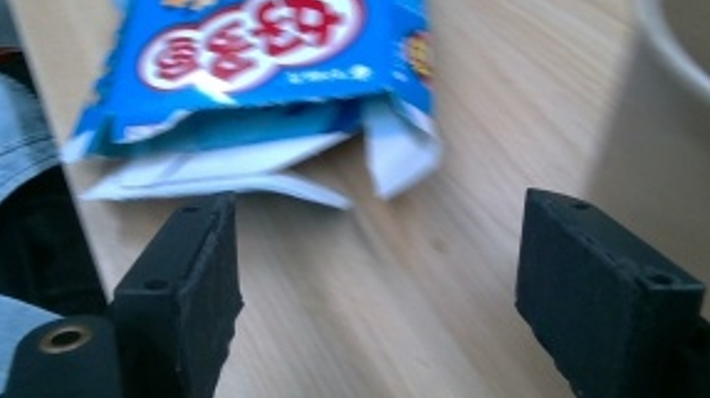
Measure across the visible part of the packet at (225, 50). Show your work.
Physical size ≈ 10.9 cm
Opposite edges: (112, 50), (429, 50)
Size in pixels = 429 − 112 = 317 px
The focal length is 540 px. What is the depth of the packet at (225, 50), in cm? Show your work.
Distance from the camera = focal length × physical size / size in pixels = 540 × 10.9 / 317 = 18.6 cm
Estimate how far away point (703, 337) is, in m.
0.070
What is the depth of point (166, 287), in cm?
6.9
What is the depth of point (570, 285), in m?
0.085
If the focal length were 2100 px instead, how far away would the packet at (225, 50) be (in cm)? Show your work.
Distance from the camera = focal length × physical size / size in pixels = 2100 × 10.9 / 317 = 72.2 cm
